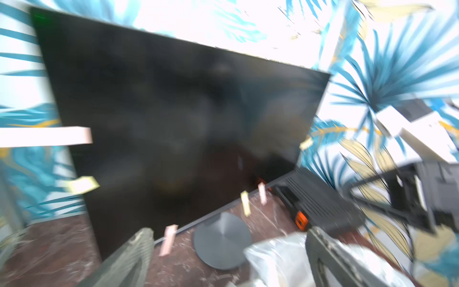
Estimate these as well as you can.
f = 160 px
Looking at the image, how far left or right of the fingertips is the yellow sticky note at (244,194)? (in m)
0.046 m right, approximately.
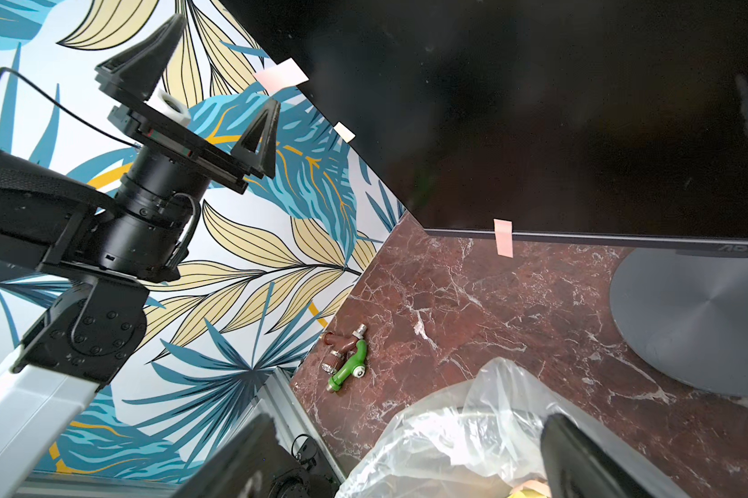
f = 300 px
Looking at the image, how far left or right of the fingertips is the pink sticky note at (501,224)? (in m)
0.103 m right, approximately.
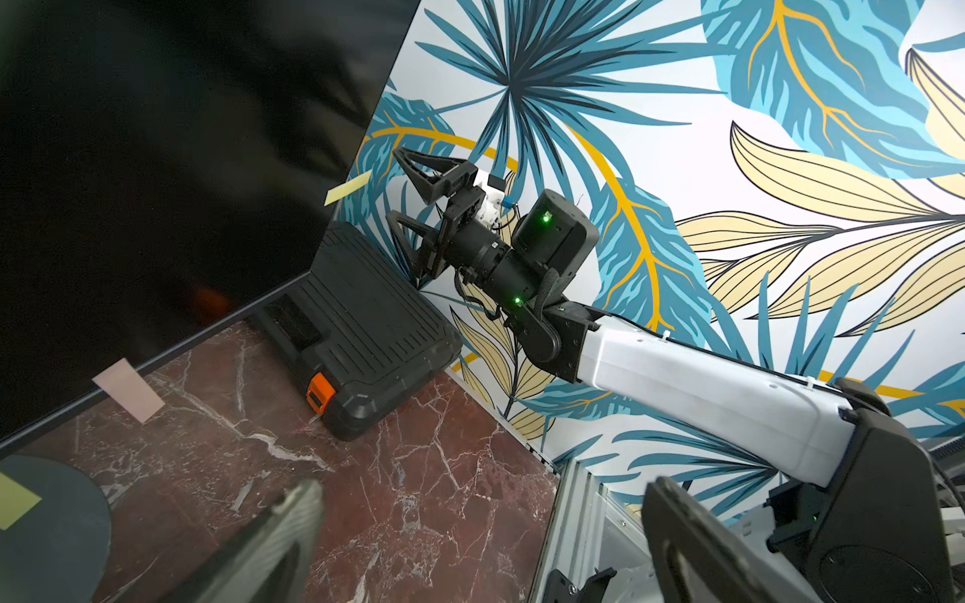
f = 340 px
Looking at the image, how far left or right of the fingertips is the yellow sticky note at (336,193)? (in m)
0.151 m left, approximately.
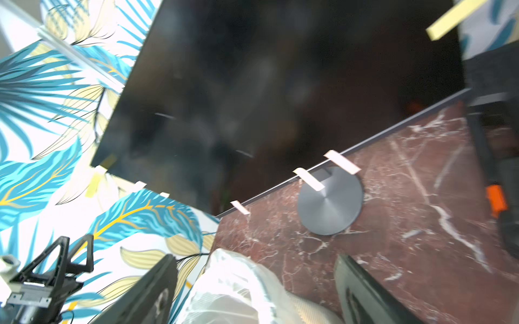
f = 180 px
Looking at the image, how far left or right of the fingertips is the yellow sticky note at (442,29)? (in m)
0.200 m right, approximately.
